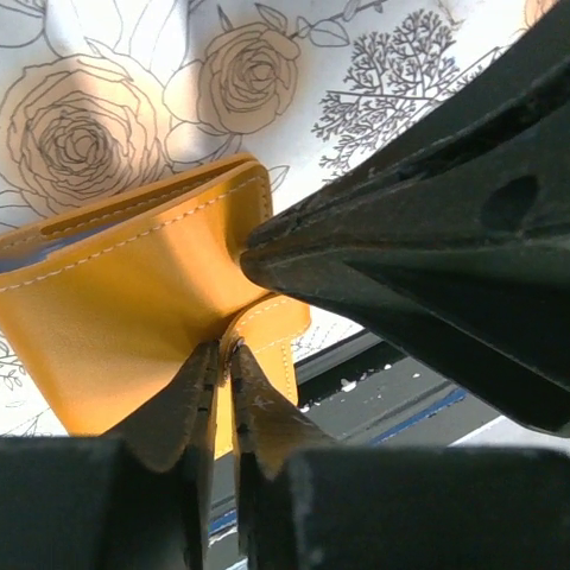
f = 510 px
**Question:** What lateral correction lines the TCP up with the card holder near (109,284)? Roughly is fine.
**Answer:** left 26 mm

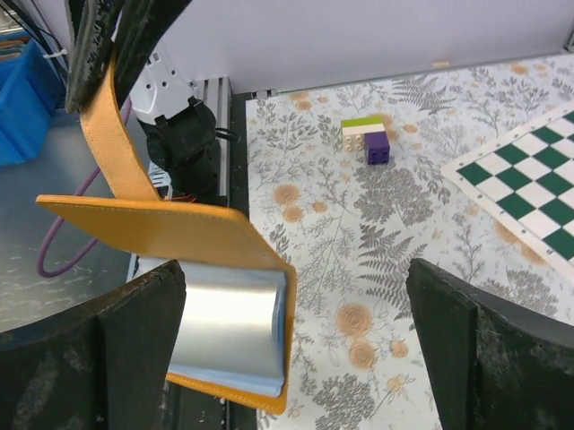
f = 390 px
**Question:** What lateral correction lines the TCP up with the strap near (108,138)? Roughly is fine.
**Answer:** left 72 mm

